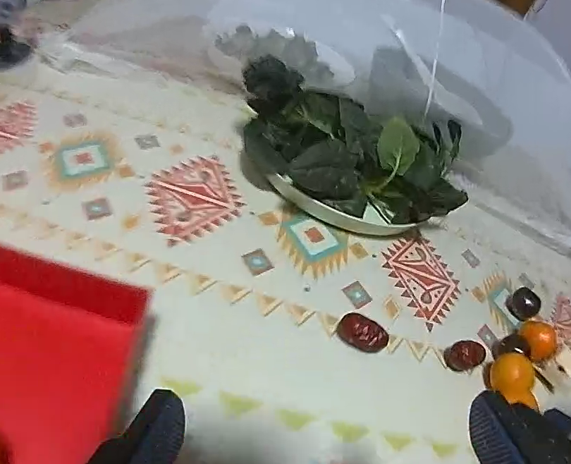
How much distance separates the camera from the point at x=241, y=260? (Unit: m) 0.277
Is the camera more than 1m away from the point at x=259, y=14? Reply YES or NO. NO
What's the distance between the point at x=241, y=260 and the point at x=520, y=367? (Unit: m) 0.198
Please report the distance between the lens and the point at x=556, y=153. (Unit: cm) 43.0
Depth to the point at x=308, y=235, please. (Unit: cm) 31.5
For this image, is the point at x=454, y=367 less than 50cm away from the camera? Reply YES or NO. YES
